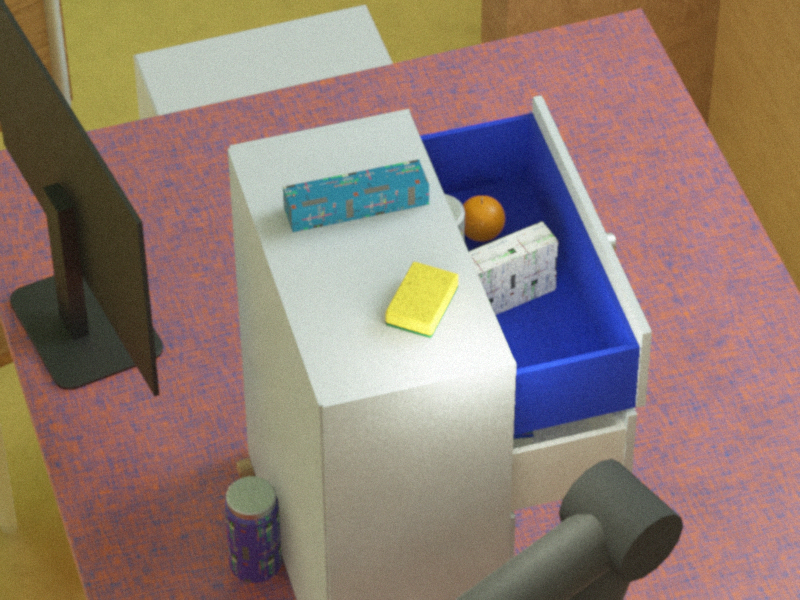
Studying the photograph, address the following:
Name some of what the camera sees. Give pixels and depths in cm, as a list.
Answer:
- jar (253,529): 401.4 cm
- box (356,195): 370.6 cm

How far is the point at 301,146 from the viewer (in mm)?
3819

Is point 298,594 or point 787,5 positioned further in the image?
point 787,5

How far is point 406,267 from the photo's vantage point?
144.68 inches

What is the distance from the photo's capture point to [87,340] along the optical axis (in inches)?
173.17

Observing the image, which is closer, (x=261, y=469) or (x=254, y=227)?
(x=254, y=227)

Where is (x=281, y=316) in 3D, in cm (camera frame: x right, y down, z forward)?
(-14.5, 2.0, 366.9)

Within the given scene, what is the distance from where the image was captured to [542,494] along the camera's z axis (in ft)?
12.440

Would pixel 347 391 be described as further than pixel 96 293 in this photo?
No

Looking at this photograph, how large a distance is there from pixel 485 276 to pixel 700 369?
70.8 centimetres

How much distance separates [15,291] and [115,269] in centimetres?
39.9

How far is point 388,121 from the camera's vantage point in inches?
151.53

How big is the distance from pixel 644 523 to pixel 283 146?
69.2 centimetres

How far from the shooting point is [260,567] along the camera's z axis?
4078mm

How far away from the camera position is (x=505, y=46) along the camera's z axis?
4.837 m

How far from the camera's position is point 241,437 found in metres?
4.284

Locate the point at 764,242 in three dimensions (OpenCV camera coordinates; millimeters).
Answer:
(552, -87, 4538)

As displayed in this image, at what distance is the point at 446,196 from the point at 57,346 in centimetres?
84.5
